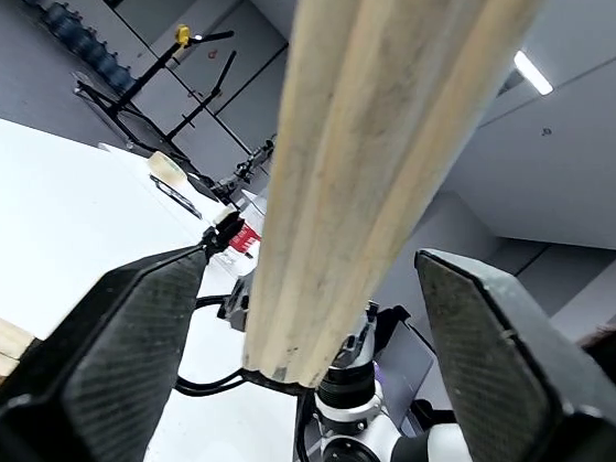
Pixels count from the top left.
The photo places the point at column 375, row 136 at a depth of 6.9 centimeters.
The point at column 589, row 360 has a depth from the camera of 5.3 centimeters.
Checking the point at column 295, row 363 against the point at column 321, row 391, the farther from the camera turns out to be the point at column 321, row 391.
